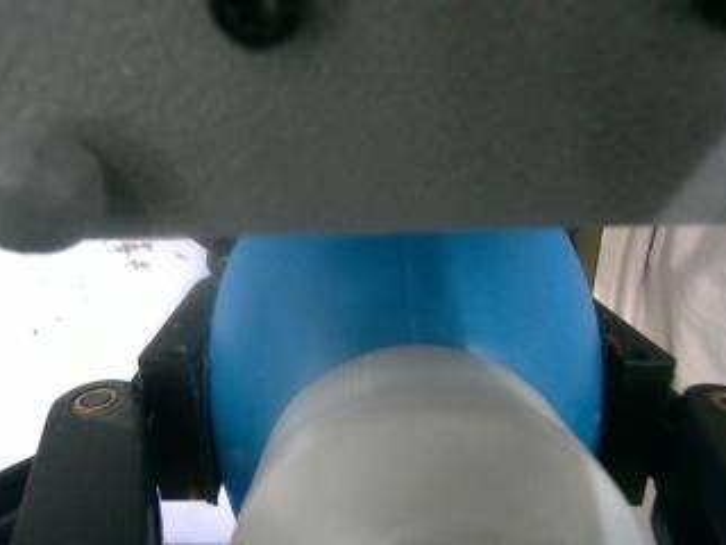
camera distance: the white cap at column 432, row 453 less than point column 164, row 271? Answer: Yes
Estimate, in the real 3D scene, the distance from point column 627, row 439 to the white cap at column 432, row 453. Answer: 4.6 centimeters
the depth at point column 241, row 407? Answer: 6.8 centimeters
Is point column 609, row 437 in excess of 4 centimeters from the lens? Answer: Yes
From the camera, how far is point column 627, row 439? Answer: 7.9 centimeters
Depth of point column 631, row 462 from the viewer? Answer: 8.0 centimeters
